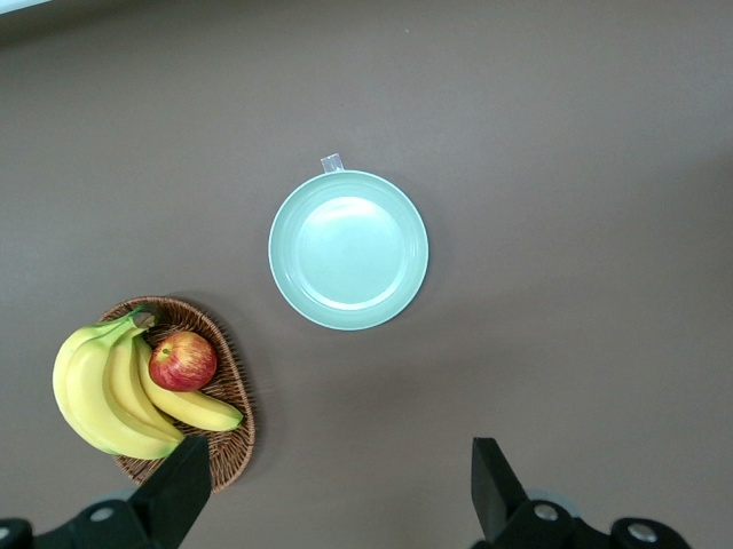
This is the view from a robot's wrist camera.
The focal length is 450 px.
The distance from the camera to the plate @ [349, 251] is 22.3 inches.
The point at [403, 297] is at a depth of 21.9 inches.
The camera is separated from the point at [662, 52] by 20.6 inches.
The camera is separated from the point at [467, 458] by 23.4 inches.
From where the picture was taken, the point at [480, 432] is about 23.2 inches away.
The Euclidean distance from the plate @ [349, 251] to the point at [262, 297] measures 5.2 inches.
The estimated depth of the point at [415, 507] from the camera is 23.9 inches.
